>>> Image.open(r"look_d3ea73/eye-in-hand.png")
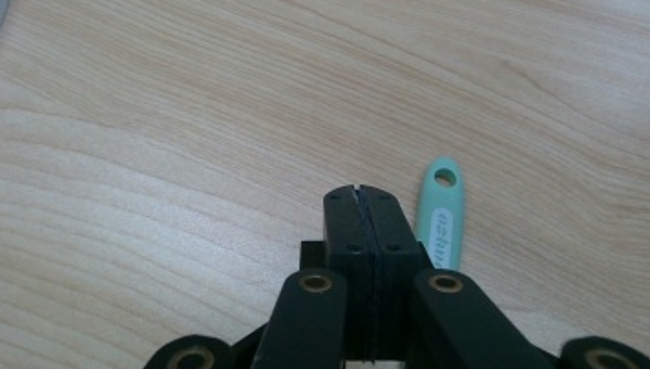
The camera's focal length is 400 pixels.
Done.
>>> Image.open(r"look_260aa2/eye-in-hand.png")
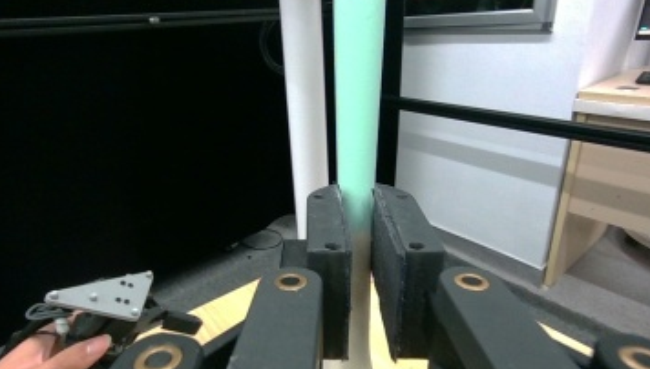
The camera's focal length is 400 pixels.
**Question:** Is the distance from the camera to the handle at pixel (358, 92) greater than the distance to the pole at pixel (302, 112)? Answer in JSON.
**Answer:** {"value": false}

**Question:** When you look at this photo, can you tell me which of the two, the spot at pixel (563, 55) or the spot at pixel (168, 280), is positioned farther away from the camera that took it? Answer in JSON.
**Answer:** {"value": "spot at pixel (168, 280)"}

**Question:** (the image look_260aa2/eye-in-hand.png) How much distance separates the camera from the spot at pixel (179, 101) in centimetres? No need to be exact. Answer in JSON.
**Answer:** {"value_cm": 147}

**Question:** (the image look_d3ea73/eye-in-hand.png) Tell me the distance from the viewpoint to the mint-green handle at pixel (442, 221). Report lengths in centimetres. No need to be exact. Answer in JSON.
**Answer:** {"value_cm": 13}

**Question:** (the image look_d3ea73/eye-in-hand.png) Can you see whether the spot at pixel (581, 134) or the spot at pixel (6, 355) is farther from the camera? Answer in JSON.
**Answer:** {"value": "spot at pixel (581, 134)"}

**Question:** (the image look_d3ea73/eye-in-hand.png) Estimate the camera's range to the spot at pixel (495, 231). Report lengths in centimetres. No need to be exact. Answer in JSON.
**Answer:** {"value_cm": 14}

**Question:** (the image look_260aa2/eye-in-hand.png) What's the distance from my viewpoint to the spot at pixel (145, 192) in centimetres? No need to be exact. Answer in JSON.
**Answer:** {"value_cm": 148}

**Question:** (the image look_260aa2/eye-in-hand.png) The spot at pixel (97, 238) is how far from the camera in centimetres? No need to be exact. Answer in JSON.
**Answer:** {"value_cm": 142}

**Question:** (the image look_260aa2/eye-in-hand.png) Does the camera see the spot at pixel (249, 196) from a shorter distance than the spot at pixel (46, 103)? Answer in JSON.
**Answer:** {"value": false}

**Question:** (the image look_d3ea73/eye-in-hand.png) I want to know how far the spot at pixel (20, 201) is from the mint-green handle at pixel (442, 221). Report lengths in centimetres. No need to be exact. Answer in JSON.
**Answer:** {"value_cm": 15}

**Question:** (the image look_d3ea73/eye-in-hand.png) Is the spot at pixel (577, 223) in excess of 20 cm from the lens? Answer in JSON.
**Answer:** {"value": false}

